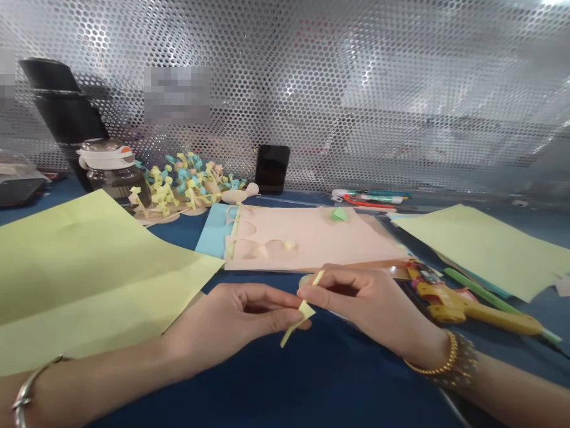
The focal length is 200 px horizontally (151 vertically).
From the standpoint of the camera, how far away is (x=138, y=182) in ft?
1.153

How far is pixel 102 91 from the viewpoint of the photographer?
1.103ft

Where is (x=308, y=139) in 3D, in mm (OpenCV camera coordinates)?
(50, -236, 482)

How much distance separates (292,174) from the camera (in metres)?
0.528

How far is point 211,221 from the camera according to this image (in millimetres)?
380

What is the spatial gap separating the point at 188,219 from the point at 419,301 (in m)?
0.409

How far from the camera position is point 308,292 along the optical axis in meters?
0.191

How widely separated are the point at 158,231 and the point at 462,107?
0.717m

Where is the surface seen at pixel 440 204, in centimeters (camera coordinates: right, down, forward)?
(41.6, -3.7, 63.1)

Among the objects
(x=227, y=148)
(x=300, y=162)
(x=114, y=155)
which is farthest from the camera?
(x=300, y=162)

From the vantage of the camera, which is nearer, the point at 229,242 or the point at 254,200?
the point at 229,242

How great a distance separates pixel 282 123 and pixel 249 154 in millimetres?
115

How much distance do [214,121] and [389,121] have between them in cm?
39.2

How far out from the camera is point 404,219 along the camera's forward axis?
1.566ft

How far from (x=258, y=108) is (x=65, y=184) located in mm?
535

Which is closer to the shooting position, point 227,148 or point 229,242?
point 229,242

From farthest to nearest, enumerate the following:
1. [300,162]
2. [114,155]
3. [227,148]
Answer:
[300,162] → [227,148] → [114,155]

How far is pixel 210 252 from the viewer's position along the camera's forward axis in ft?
1.005

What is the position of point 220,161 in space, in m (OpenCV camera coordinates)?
(-0.165, -0.178, 0.484)

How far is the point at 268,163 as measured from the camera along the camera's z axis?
1.141 metres

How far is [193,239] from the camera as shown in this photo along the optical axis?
0.327 metres

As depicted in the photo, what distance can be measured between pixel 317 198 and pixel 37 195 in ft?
2.160
